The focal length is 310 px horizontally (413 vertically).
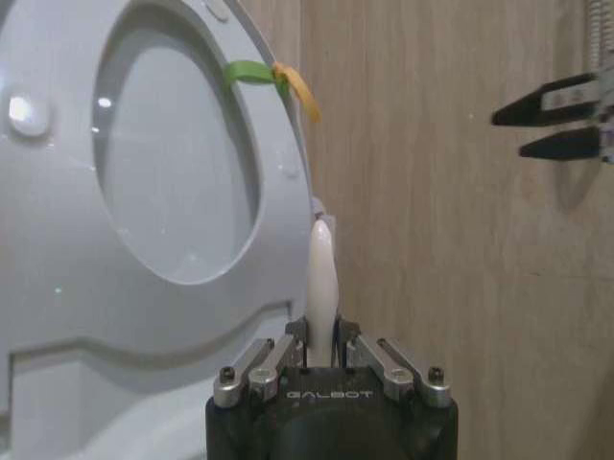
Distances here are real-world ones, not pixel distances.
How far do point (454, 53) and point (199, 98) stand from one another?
50.2 cm

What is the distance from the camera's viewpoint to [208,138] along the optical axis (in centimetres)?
47.3

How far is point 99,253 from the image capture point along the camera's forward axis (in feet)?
1.016

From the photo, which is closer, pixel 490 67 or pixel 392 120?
pixel 490 67

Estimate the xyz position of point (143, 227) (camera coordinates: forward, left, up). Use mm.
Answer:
(397, 211, 5)

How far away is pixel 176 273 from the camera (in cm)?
41.5

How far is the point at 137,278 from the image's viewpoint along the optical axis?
33.1 centimetres

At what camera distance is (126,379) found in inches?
13.48

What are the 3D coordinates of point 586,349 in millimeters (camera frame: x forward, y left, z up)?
(457, -419, -132)

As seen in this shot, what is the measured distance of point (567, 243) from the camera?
0.478 m

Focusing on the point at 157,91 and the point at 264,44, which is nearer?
the point at 157,91

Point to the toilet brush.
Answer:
(320, 288)

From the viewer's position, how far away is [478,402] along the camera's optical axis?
56.9 cm

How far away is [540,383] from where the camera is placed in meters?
0.497

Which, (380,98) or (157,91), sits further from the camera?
(380,98)

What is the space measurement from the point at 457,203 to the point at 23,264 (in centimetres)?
64.8

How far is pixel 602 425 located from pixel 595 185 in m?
0.262

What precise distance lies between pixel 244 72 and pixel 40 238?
31.5cm
